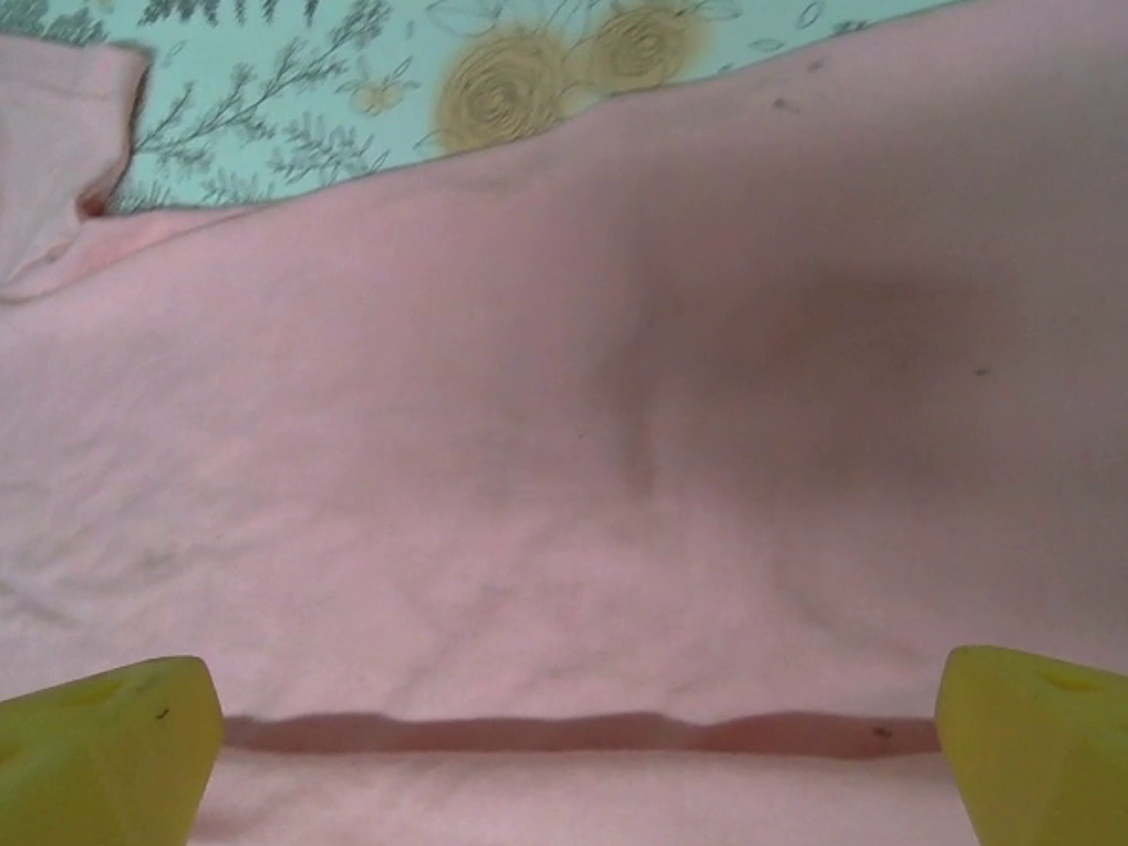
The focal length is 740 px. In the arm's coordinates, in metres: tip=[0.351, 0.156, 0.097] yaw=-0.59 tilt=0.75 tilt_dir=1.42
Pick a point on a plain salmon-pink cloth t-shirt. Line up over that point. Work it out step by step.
Plain salmon-pink cloth t-shirt: at (574, 481)
Going straight down, the gripper lands at: (704, 636)
Offset right in the image ≈ -0.029 m
Offset up in the image ≈ 0.037 m
Image right, in the arm's axes = (cos(yaw), sin(yaw)) = (cos(-0.59), sin(-0.59)) = (0.831, -0.556)
Image up, in the arm's axes = (-sin(yaw), cos(yaw)) = (0.556, 0.831)
Move = offset right * image right + offset up * image up = -0.029 * (0.831, -0.556) + 0.037 * (0.556, 0.831) = (-0.004, 0.047) m
New position = tip + move = (0.351, 0.156) + (-0.004, 0.047) = (0.347, 0.203) m
Length of the move = sqrt((-0.004)^2 + 0.047^2) = 0.047 m
Lined up before moving (within 0.02 m)? 0.047 >= 0.02, so no
